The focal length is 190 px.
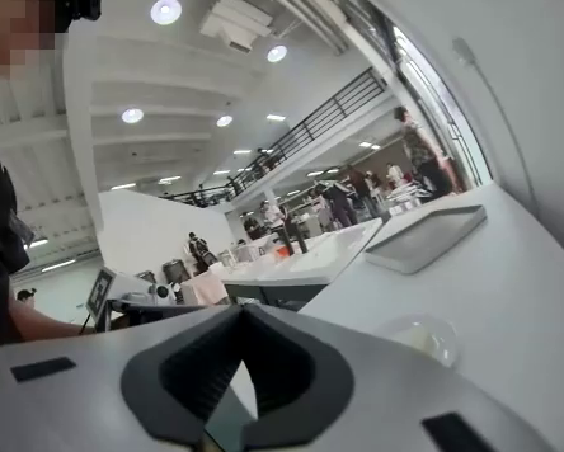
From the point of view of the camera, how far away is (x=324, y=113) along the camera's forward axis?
508.0 centimetres

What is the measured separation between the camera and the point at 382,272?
2.014 feet

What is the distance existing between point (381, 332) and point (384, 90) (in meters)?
5.911

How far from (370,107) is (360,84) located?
2.512 ft

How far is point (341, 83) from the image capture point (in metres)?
4.593

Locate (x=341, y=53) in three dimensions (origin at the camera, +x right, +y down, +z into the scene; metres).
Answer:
(1.925, -4.763, 4.272)

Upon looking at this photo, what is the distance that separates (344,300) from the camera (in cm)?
56.0

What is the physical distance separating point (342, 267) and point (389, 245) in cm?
21.3

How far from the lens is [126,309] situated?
0.553ft

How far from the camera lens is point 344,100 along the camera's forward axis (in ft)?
15.619

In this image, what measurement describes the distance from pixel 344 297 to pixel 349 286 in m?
0.069

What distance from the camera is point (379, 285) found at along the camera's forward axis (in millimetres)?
553

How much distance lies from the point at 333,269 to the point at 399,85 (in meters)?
4.769

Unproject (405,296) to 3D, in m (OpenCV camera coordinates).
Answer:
(0.306, 0.172, 0.437)

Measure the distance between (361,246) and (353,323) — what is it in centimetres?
55.3

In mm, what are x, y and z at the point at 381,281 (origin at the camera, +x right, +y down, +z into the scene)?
(304, 167, 565)

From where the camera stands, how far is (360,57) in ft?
13.565

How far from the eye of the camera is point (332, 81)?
4.665 meters
